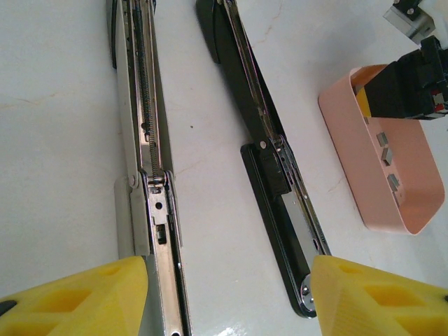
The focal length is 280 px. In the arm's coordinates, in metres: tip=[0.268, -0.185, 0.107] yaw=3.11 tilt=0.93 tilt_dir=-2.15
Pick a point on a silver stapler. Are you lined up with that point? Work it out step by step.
Silver stapler: pixel (143, 140)
Where the gripper would land if lowered straight down: (160, 265)
Error right in the picture ≈ -0.013 m
Error up in the picture ≈ 0.069 m
Picture right, in the arm's axes = (cos(yaw), sin(yaw)) = (cos(3.11), sin(3.11)) = (-1.000, 0.032)
Picture up, in the arm's axes = (-sin(yaw), cos(yaw)) = (-0.032, -1.000)
Move = error right × picture right + error up × picture up = -0.013 × (-1.000, 0.032) + 0.069 × (-0.032, -1.000) = (0.011, -0.069) m
Target = tip + move = (0.268, -0.185) + (0.011, -0.069) = (0.279, -0.254) m
Distance to move = √(0.011² + (-0.069)²) = 0.070 m
Lined up (within 0.02 m)? 0.070 ≥ 0.02, so no
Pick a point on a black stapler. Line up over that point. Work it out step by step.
Black stapler: pixel (270, 161)
Where the gripper would land if lowered straight down: (160, 265)
Error right in the picture ≈ 0.086 m
Error up in the picture ≈ 0.074 m
Picture right, in the arm's axes = (cos(yaw), sin(yaw)) = (cos(3.11), sin(3.11)) = (-1.000, 0.032)
Picture up, in the arm's axes = (-sin(yaw), cos(yaw)) = (-0.032, -1.000)
Move = error right × picture right + error up × picture up = 0.086 × (-1.000, 0.032) + 0.074 × (-0.032, -1.000) = (-0.088, -0.071) m
Target = tip + move = (0.268, -0.185) + (-0.088, -0.071) = (0.180, -0.256) m
Distance to move = √((-0.088)² + (-0.071)²) = 0.113 m
Lined up to begin with (within 0.02 m)? 0.113 ≥ 0.02, so no
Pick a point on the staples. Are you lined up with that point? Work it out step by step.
Staples: pixel (383, 140)
Where the gripper would land if lowered straight down: (160, 265)
Error right in the picture ≈ 0.308 m
Error up in the picture ≈ 0.147 m
Picture right, in the arm's axes = (cos(yaw), sin(yaw)) = (cos(3.11), sin(3.11)) = (-1.000, 0.032)
Picture up, in the arm's axes = (-sin(yaw), cos(yaw)) = (-0.032, -1.000)
Move = error right × picture right + error up × picture up = 0.308 × (-1.000, 0.032) + 0.147 × (-0.032, -1.000) = (-0.313, -0.137) m
Target = tip + move = (0.268, -0.185) + (-0.313, -0.137) = (-0.045, -0.322) m
Distance to move = √((-0.313)² + (-0.137)²) = 0.342 m
Lined up (within 0.02 m)? 0.342 ≥ 0.02, so no
